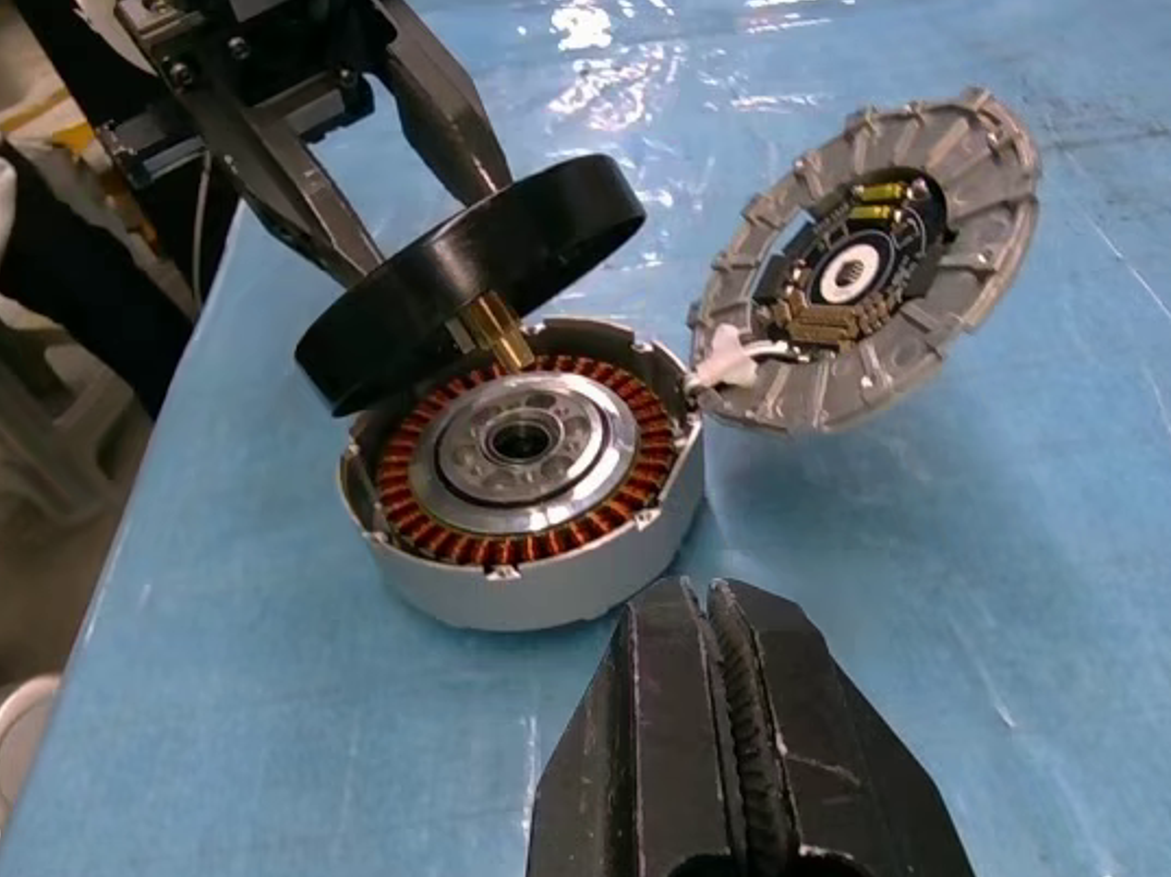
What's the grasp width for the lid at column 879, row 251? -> 8.8 centimetres
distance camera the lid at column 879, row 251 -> 19.2 centimetres
